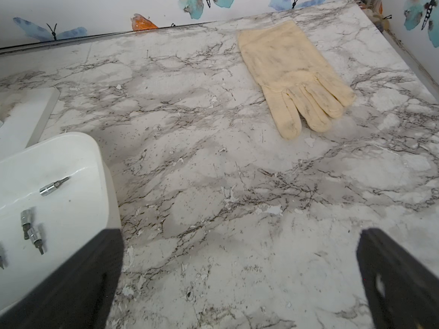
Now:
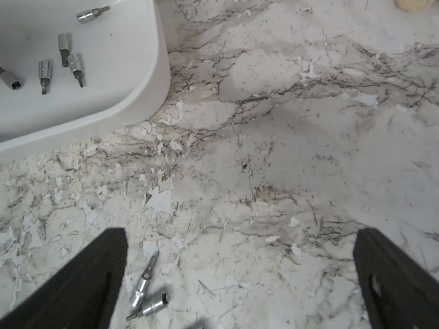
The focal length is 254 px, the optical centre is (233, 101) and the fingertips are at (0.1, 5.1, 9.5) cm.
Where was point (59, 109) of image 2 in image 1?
[18, 280]
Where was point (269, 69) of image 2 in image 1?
[201, 201]
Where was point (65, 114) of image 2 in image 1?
[24, 283]
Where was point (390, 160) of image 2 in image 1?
[298, 256]
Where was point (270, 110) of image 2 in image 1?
[205, 236]
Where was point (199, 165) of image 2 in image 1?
[149, 304]
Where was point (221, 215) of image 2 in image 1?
out of view
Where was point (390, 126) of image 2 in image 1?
[293, 228]
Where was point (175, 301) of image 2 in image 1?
out of view
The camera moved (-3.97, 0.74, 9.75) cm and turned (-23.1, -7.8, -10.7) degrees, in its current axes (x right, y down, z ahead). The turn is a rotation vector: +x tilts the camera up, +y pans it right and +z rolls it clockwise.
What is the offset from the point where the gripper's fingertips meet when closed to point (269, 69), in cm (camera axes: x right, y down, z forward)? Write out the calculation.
Match in image 1: (201, 201)
Lens distortion: small
With the camera's turn undone = (201, 201) rotated by (23.1, 7.8, 10.7) degrees = (230, 90)
Shift in x = 230 − 269 = -39 px
Pixels from centre = 230 − 233 = -3 px
Depth = (focal length × move right − pixels from centre × move ahead) / shift = (254 × (-3.97) − (-3) × 9.75) / (-39) = (-1008.38 − (-29.25)) / (-39) = -979.13 / (-39) = 25.1 cm
Right of the camera ≈ 3.6 cm
Down from the camera ≈ -3.0 cm
Offset = (right, down, depth) − fingertips = (3.6, -3.0, 25.1) − (0.1, 5.1, 9.5) = (3.5, -8.1, 15.6) cm
Between the fingers? no
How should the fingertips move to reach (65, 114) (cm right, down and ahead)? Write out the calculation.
Match in image 1: (24, 283)
Lens distortion: small, but non-square pixels can throw off triangulation
Depth ≈ 25.4 cm
Right of the camera = (x − centre x) × depth / focal length = (65 − 233) × 25.4 / 254 = -16.8 cm
Down from the camera = (y − centre y) × depth / focal length = (114 − 101) × 25.4 / 254 = 1.3 cm
Offset = (right, down, depth) − fingertips = (-16.8, 1.3, 25.4) − (0.1, 5.1, 9.5) = (-16.9, -3.8, 15.9) cm
Between the fingers? no
